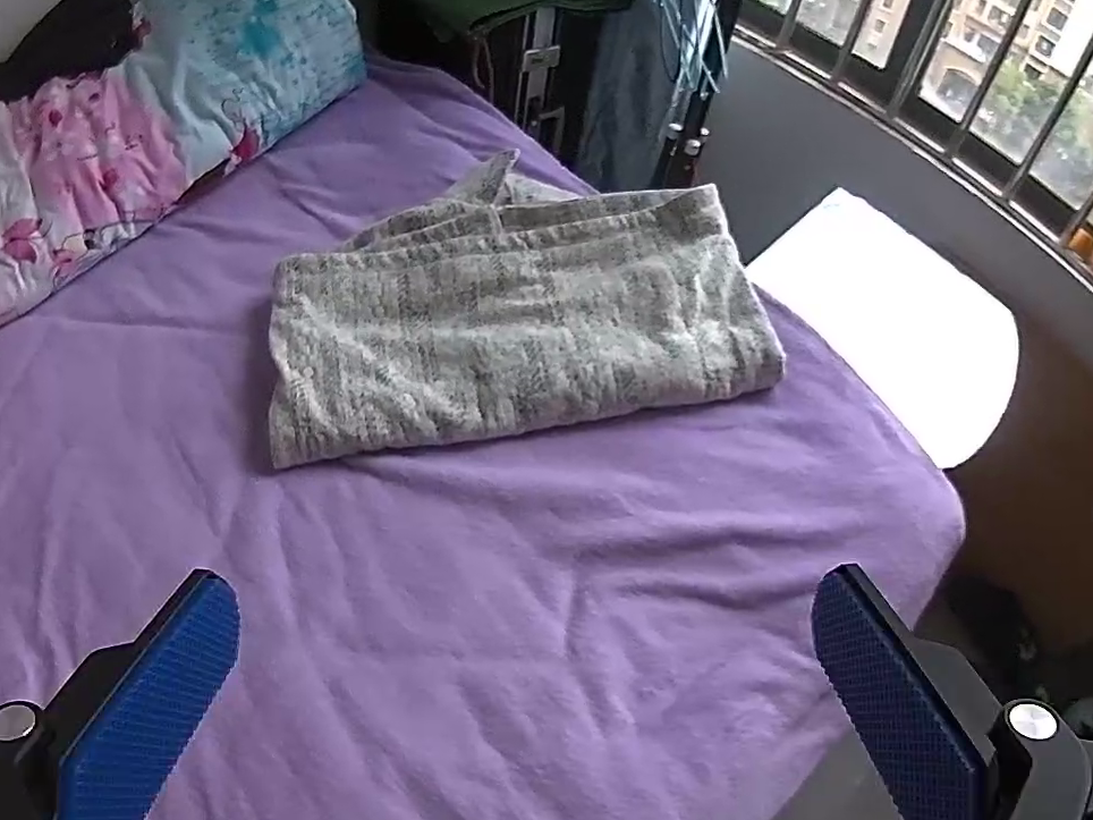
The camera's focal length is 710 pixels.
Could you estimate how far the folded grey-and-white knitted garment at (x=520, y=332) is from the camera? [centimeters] about 76.8 cm
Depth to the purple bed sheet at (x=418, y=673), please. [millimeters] about 586 mm
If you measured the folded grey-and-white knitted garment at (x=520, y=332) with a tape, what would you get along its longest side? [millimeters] about 560 mm
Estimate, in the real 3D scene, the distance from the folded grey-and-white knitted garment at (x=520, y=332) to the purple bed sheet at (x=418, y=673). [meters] about 0.373 m
